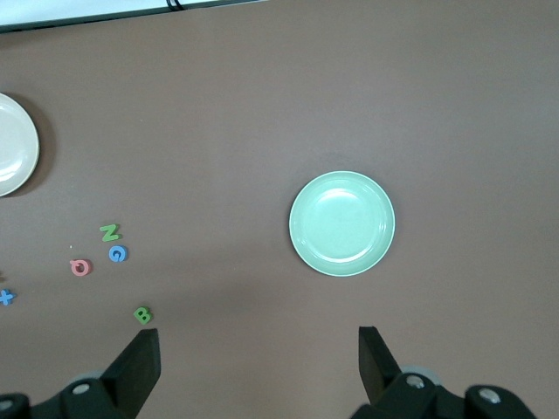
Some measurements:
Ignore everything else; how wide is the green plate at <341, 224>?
approx. 7.9 inches
